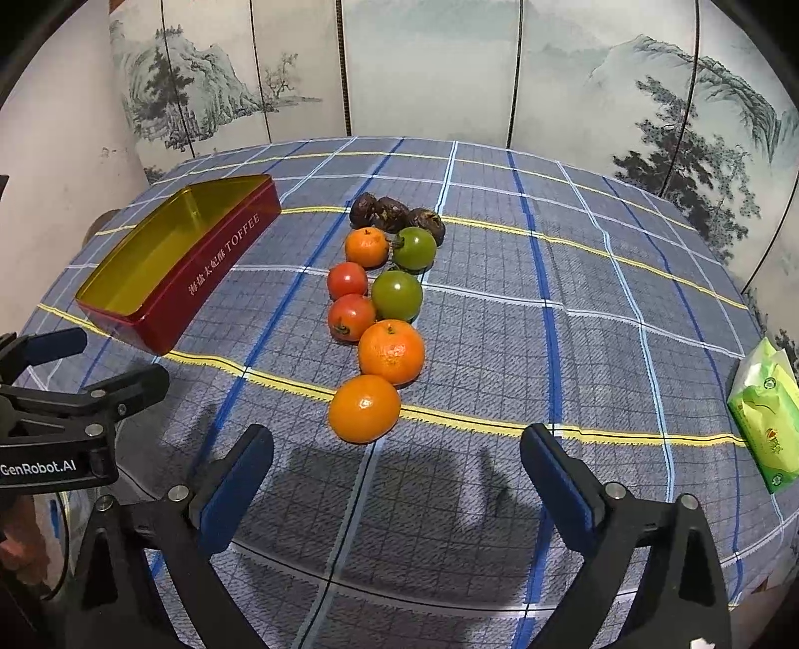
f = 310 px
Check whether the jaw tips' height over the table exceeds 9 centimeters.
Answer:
no
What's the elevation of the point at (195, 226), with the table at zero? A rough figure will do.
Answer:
0 centimeters
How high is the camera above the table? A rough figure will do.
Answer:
17 centimeters
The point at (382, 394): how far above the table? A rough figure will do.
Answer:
3 centimeters
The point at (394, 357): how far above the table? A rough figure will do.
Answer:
3 centimeters
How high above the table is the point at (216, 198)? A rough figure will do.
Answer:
2 centimeters
